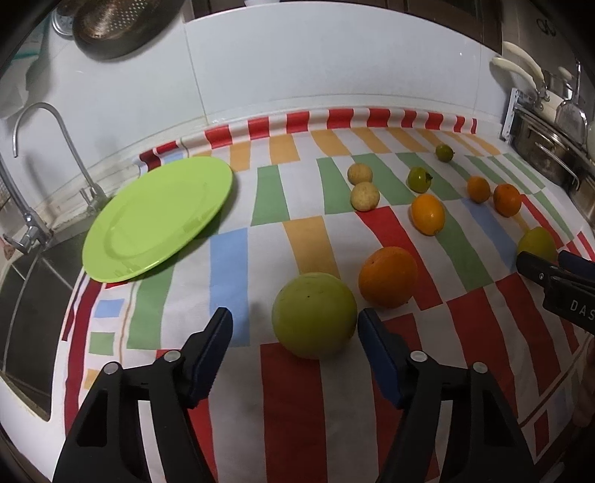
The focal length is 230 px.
Camera distance of the orange @ x=389, y=277?
126 mm

Camera distance of the multicoloured striped cloth @ x=305, y=242?
191 mm

Camera distance of the big green fruit @ x=314, y=315?
103 mm

Camera distance of the lime-green plate @ x=156, y=219?
234 mm

Camera distance of the surface at x=434, y=153?
290 mm

Camera distance of the surface at x=306, y=315?
103 mm

The surface at x=208, y=206 or the surface at x=411, y=139: which one is nearer the camera?
The surface at x=208, y=206

Camera-to-surface at x=158, y=101 range?
279 mm

